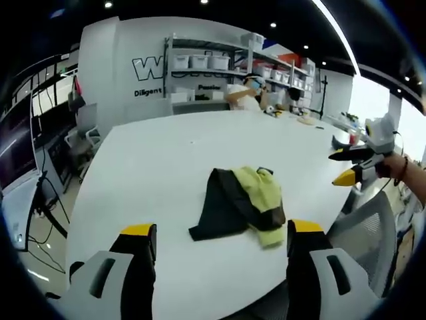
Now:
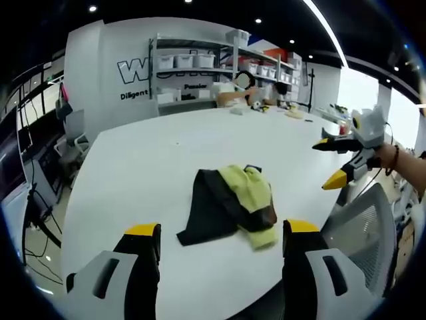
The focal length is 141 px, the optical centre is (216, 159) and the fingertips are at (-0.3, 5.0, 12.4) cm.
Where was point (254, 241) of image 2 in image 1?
[263, 240]
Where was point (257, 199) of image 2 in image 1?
[268, 200]
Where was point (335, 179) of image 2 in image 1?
[344, 175]
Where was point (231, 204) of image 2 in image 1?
[243, 203]
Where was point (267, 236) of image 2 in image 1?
[275, 235]
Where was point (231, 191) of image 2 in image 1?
[243, 191]
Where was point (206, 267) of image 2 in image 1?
[215, 262]
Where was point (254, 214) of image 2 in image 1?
[265, 214]
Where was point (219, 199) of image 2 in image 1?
[232, 197]
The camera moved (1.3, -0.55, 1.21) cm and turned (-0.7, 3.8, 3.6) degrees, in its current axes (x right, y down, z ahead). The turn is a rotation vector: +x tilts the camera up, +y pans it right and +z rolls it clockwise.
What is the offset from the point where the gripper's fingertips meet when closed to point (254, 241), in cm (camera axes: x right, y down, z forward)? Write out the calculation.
Same point in image 1: (263, 240)
Lens distortion: too large to triangulate
Depth by eye ≈ 22.5 cm
Right of the camera ≈ 7.2 cm
Down from the camera ≈ 15.3 cm
Offset = (right, down, depth) - fingertips = (7.2, 15.3, 22.5) - (-0.3, 5.0, 12.4) = (7.5, 10.3, 10.1) cm
Is that point where the fingertips would close? no
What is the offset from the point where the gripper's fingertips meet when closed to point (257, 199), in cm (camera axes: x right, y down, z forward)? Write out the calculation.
Same point in image 1: (268, 200)
Lens distortion: small
Without the rotation = (268, 200) rotated by (0.7, -3.8, -3.6) degrees = (260, 194)
Disparity in y = 194 - 199 = -5 px, too small to triangulate
Depth by eye ≈ 26.2 cm
Right of the camera ≈ 8.2 cm
Down from the camera ≈ 7.9 cm
Offset = (right, down, depth) - fingertips = (8.2, 7.9, 26.2) - (-0.3, 5.0, 12.4) = (8.5, 2.9, 13.8) cm
Is that point where the fingertips would close? no
